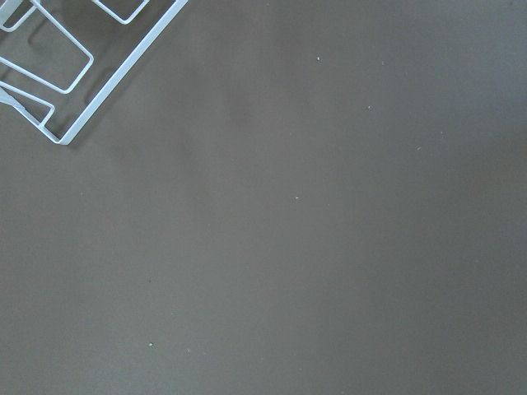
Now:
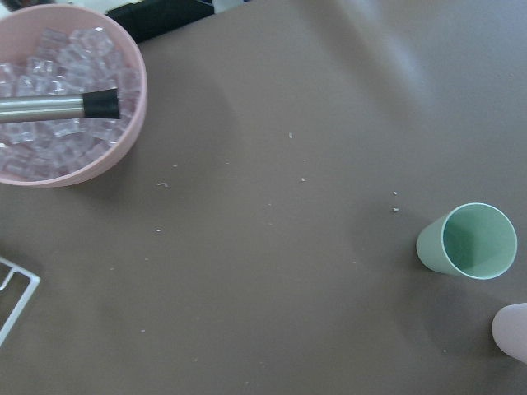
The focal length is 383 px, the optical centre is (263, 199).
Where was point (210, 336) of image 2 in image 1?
[339, 93]
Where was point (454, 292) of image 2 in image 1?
out of view
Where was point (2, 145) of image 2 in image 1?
out of view
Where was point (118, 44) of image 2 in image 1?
out of view
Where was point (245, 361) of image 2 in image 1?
[374, 132]
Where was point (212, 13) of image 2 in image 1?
out of view
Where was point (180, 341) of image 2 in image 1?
[303, 89]
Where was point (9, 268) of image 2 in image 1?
out of view
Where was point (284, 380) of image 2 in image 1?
[414, 164]
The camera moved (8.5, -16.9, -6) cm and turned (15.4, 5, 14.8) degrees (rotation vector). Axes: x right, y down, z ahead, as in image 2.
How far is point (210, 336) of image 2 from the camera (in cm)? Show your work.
In image 1: (339, 93)
Lens distortion: small
Corrected for the turn = (339, 93) rotated by (-15.4, -5, -14.8) degrees = (287, 187)
Parallax in y = 187 - 336 = -149 px
Pixels from centre = 187 - 199 = -12 px
Depth = (focal length * move down - pixels from centre * move ahead) / parallax = (383 * (-16.9) - (-12) * (-6)) / (-149) = (-6472.7 - 72) / (-149) = -6544.7 / (-149) = 43.9 cm
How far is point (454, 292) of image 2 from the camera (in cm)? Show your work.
In image 1: out of view, so can't triangulate
Depth ~ 45.2 cm
